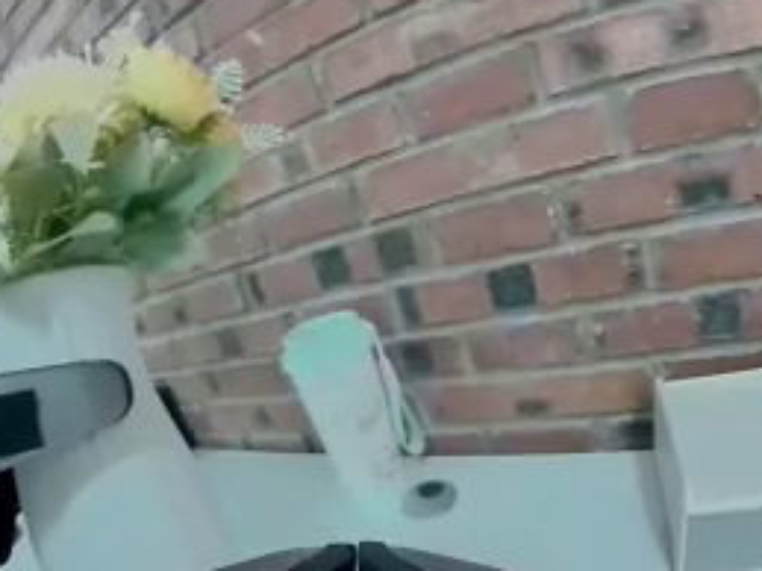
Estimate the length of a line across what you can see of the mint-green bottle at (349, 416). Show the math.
Actual span ≈ 9.5 cm
Endpoints: (315, 434), (401, 391)
Apparent span = √((401 − 315)² + (434 − 391)²) = 96 px
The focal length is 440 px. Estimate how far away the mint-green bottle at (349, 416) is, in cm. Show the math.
Distance = focal length × actual span ÷ apparent span = 440 × 9.5 ÷ 96 = 43.5 cm
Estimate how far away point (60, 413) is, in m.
0.130
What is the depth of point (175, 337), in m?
0.635
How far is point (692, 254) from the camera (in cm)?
30.9
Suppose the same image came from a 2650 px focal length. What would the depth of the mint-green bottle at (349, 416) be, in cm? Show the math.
Distance = focal length × actual span ÷ apparent span = 2650 × 9.5 ÷ 96 = 262.2 cm
